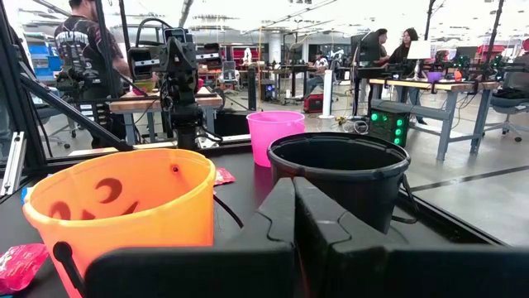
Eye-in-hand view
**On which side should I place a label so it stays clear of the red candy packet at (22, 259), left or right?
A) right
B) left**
A

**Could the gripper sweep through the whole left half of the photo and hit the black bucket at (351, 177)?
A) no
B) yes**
A

